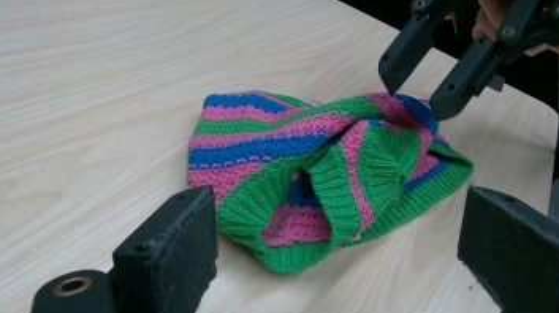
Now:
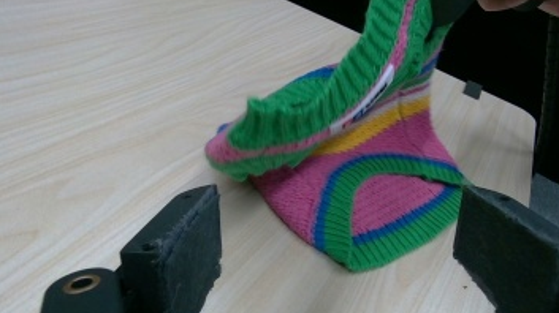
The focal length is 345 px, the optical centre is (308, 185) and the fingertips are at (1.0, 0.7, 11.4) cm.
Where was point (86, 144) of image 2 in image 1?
[110, 114]
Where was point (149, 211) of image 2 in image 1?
[169, 181]
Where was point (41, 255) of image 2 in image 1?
[65, 216]
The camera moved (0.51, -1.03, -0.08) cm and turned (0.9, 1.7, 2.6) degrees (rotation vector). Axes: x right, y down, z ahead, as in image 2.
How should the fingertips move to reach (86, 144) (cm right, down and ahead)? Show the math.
Same point in image 1: (110, 114)
Lens distortion: small
Without the rotation = (110, 114) rotated by (-0.9, -1.7, -2.6) degrees = (94, 128)
Parallax in y = 128 - 144 = -16 px
Pixels from centre = 128 - 185 = -57 px
Depth = (focal length · move down - pixels from centre · move ahead) / parallax = (345 · (-1.03) - (-57) · (-0.08)) / (-16) = (-355.35 - 4.56) / (-16) = -359.91 / (-16) = 22.5 cm
Right of the camera ≈ -14.7 cm
Down from the camera ≈ -2.7 cm
From the fingertips = (right, down, depth) - fingertips = (-14.7, -2.7, 22.5) - (1.0, 0.7, 11.4) = (-15.7, -3.4, 11.1) cm
If I closed now, would that point be between the fingertips? no
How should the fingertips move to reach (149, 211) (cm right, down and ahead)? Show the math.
Same point in image 1: (169, 181)
Lens distortion: small
Without the rotation = (169, 181) rotated by (-0.9, -1.7, -2.6) degrees = (157, 193)
Parallax in y = 193 - 211 = -18 px
Pixels from centre = 193 - 185 = 8 px
Depth = (focal length · move down - pixels from centre · move ahead) / parallax = (345 · (-1.03) - 8 · (-0.08)) / (-18) = (-355.35 - (-0.64)) / (-18) = -354.71 / (-18) = 19.7 cm
Right of the camera = (x - centre x) · depth / focal length = (149 - 308) · 19.7 / 345 = -9.1 cm
Down from the camera = (y - centre y) · depth / focal length = (211 - 185) · 19.7 / 345 = 1.5 cm
From the fingertips = (right, down, depth) - fingertips = (-9.1, 1.5, 19.7) - (1.0, 0.7, 11.4) = (-10.1, 0.8, 8.3) cm
If I closed now, would that point be between the fingertips? no
